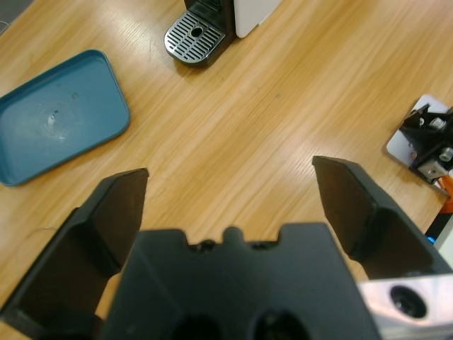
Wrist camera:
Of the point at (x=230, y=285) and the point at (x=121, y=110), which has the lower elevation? The point at (x=121, y=110)
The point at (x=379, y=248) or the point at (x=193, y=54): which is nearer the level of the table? The point at (x=193, y=54)
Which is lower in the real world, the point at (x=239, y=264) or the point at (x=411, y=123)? The point at (x=411, y=123)
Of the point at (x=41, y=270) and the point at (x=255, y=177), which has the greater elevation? The point at (x=41, y=270)
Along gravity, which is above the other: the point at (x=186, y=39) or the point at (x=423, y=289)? The point at (x=423, y=289)
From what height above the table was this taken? Approximately 30.3 cm
